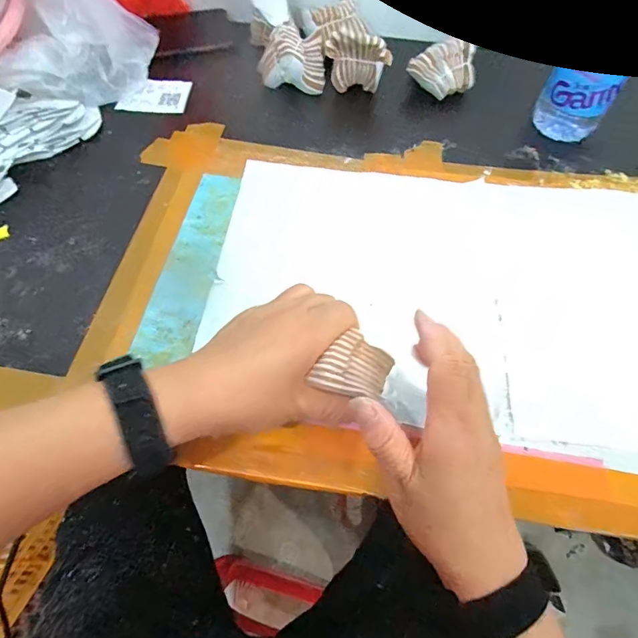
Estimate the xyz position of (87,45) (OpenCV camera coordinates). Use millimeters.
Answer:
(-256, -301, 469)

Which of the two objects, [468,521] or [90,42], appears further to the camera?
[90,42]

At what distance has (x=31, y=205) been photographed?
43.1cm

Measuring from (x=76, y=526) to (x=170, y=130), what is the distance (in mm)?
462

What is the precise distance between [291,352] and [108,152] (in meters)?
0.360

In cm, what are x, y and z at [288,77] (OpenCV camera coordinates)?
(-3.7, -29.2, 51.3)

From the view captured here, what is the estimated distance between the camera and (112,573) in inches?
17.25

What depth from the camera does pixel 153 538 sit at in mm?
480

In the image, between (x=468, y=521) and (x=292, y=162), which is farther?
(x=292, y=162)

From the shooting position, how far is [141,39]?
1.634 ft

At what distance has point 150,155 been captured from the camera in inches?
18.61

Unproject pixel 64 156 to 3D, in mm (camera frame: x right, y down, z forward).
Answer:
(-280, -178, 467)

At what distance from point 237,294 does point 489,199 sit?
0.902 ft

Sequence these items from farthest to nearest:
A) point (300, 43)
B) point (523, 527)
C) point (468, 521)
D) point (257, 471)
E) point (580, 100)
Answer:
point (523, 527), point (300, 43), point (580, 100), point (257, 471), point (468, 521)

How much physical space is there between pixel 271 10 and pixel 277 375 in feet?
1.581

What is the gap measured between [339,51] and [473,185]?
22.2 centimetres

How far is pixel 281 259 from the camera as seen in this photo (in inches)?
15.82

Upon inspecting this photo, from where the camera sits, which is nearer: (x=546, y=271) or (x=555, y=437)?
(x=555, y=437)

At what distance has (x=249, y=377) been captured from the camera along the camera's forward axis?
259 millimetres

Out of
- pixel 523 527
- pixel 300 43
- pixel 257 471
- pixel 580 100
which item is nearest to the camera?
pixel 257 471

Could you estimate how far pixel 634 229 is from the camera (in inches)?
16.71

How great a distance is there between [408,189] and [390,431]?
293mm

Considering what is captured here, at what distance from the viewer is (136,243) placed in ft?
1.356
